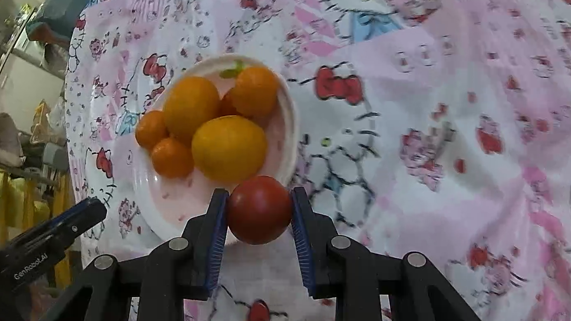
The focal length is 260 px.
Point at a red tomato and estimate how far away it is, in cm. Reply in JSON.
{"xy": [259, 213], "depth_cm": 10.3}
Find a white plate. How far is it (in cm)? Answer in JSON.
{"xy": [167, 202], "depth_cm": 25.1}
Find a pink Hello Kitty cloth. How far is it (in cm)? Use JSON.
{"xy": [421, 4], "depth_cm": 17.3}
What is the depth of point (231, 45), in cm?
28.0
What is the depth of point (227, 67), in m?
0.260
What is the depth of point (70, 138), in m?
0.409
